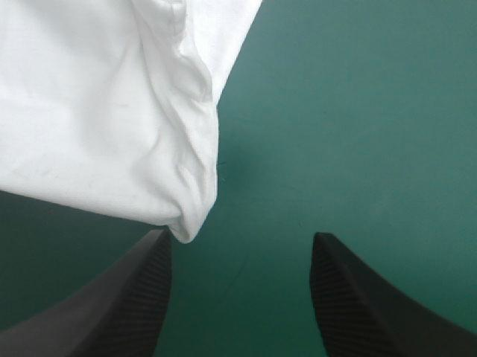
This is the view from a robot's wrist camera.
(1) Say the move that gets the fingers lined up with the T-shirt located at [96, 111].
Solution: 0.079 m to the left / 0.027 m up
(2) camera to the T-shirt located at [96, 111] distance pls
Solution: 0.203 m
